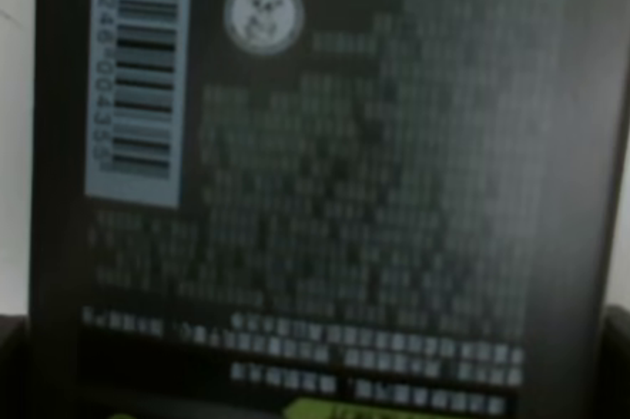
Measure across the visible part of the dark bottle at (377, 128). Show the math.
Real size: about 6.4 cm
Edges: (34, 120), (626, 134)
Size in the image = sqrt((626 - 34)^2 + (134 - 120)^2) = 592 px
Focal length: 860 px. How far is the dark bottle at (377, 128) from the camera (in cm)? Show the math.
Distance from the camera = focal length * real size / size in the image = 860 * 6.4 / 592 = 9.3 cm
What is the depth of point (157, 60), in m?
0.09
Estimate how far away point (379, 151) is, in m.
0.09
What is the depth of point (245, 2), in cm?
9.2
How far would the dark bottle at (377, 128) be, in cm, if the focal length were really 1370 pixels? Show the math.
Distance from the camera = focal length * real size / size in the image = 1370 * 6.4 / 592 = 14.8 cm
